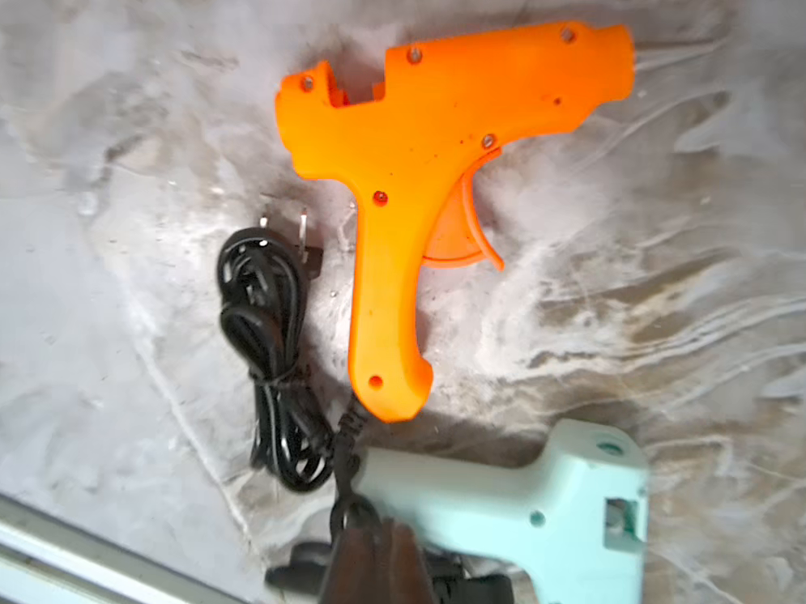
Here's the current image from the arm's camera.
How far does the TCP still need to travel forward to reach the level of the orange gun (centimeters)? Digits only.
9.0
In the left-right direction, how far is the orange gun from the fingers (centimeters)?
right by 2.5
